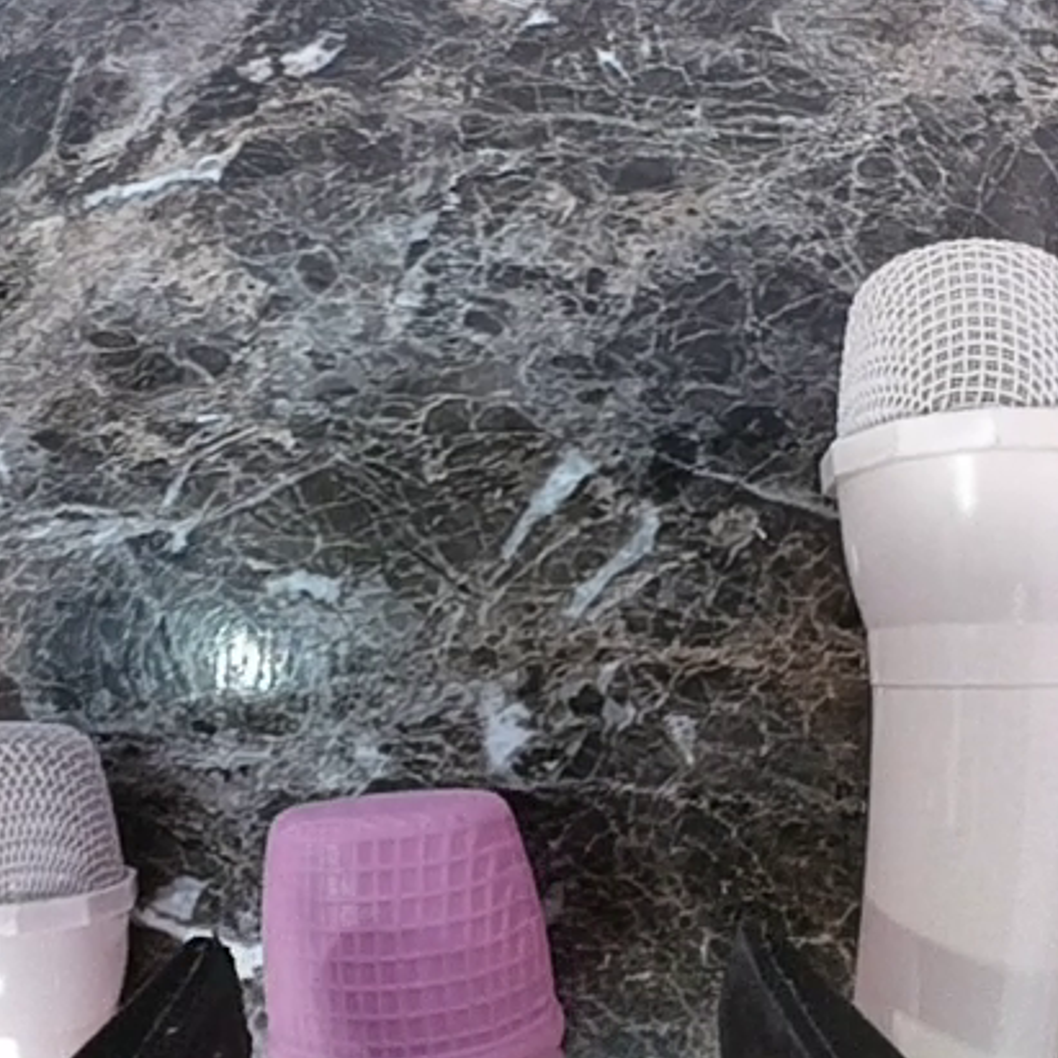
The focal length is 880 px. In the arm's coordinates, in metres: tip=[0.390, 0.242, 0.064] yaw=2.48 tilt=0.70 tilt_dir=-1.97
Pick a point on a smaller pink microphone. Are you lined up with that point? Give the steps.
Smaller pink microphone: at (410, 987)
Spot straight below the gripper: (518, 944)
Offset right in the image ≈ -0.013 m
Offset up in the image ≈ -0.005 m
Image right, in the arm's axes = (cos(yaw), sin(yaw)) = (cos(2.48), sin(2.48)) = (-0.789, 0.614)
Image up, in the arm's axes = (-sin(yaw), cos(yaw)) = (-0.614, -0.789)
Move = offset right × image right + offset up × image up = -0.013 × (-0.789, 0.614) + (-0.005) × (-0.614, -0.789) = (0.013, -0.004) m
Target = tip + move = (0.390, 0.242) + (0.013, -0.004) = (0.403, 0.238) m
Distance to move = √(0.013² + (-0.004)²) = 0.014 m
Lined up (within 0.02 m)? 0.014 < 0.02, so yes
